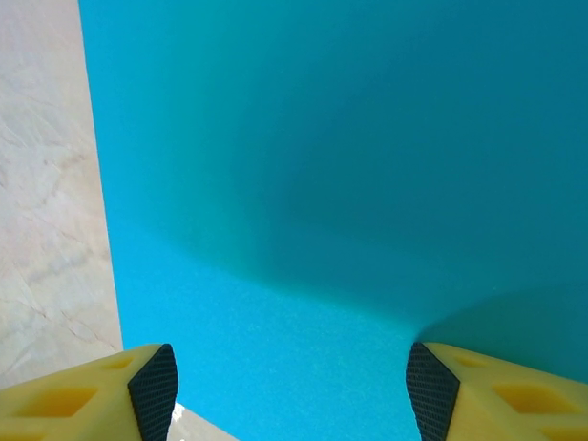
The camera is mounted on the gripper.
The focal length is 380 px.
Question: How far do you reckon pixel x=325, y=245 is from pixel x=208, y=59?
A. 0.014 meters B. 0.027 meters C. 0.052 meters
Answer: C

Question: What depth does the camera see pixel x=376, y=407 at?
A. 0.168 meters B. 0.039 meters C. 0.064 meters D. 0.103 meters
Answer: D

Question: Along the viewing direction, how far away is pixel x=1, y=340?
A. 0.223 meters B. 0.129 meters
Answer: A

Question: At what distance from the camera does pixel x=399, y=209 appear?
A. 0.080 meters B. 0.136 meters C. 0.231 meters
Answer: A

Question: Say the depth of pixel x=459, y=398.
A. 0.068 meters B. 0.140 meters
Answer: A

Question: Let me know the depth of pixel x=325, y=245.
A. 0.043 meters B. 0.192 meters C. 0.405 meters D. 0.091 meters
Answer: D

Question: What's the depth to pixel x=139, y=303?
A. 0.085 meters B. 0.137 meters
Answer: B

